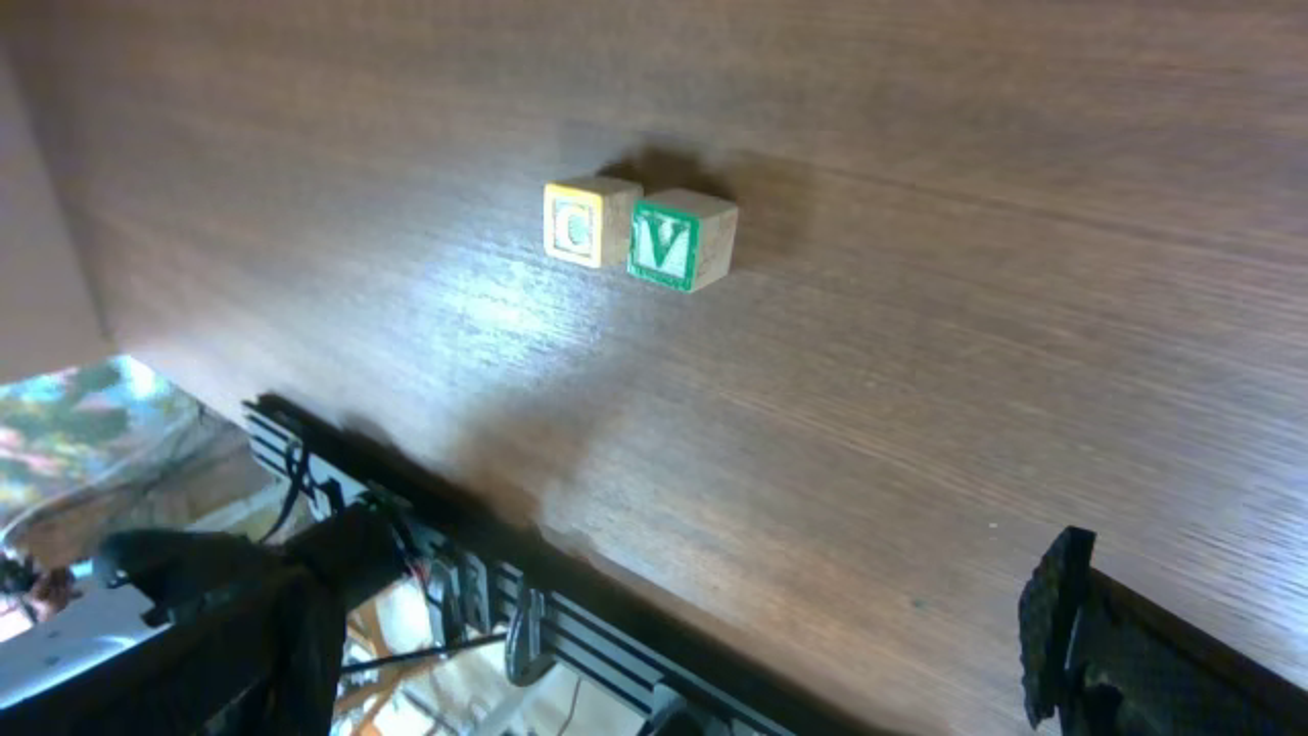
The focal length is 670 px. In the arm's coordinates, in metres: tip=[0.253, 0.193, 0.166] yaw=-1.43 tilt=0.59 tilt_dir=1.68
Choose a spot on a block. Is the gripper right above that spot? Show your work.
Block: at (683, 221)
Going straight down, the gripper lands at: (933, 298)
Offset right in the picture ≈ -0.084 m
Offset up in the picture ≈ 0.022 m
Picture right, in the arm's axes = (cos(yaw), sin(yaw)) = (cos(-1.43), sin(-1.43)) = (0.140, -0.990)
Picture up, in the arm's axes = (-sin(yaw), cos(yaw)) = (0.990, 0.140)
Move = offset right × picture right + offset up × picture up = -0.084 × (0.140, -0.990) + 0.022 × (0.990, 0.140) = (0.010, 0.086) m
Goal = tip + move = (0.253, 0.193) + (0.010, 0.086) = (0.263, 0.279) m
Length of the move = √(0.010² + 0.086²) = 0.087 m
Lined up (within 0.02 m)? 0.087 ≥ 0.02, so no
